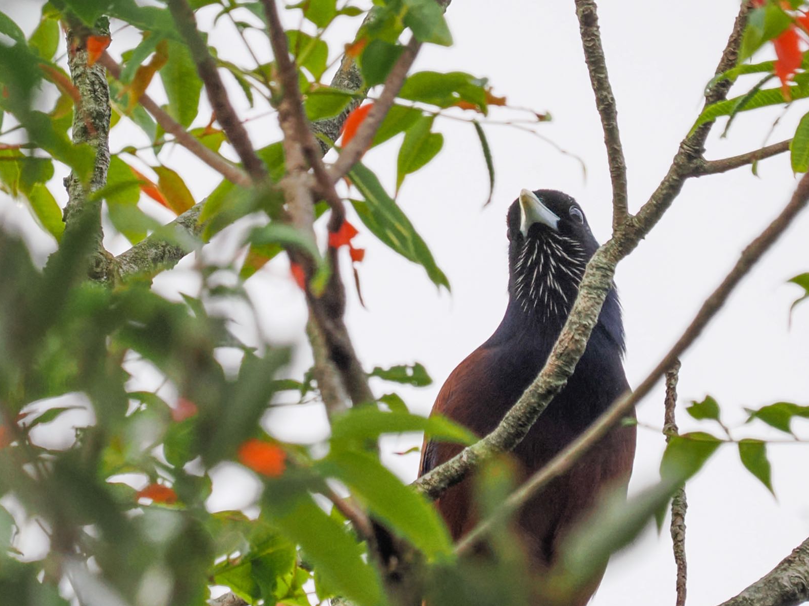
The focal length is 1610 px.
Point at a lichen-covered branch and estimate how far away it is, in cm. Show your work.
Location: (90, 137)
Edge pixels: (79, 22), (92, 276)
Span in the image = sqrt((92 - 79)^2 + (276 - 22)^2) = 254 px
Actual span ≈ 11.0 cm
Depth = focal length * actual span / span in the image = 1610 * 11.0 / 254 = 69.7 cm
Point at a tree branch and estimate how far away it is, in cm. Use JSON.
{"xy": [679, 496], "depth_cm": 72.9}
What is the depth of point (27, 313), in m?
0.342
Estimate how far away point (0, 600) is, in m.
0.339
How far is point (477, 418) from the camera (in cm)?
89.5
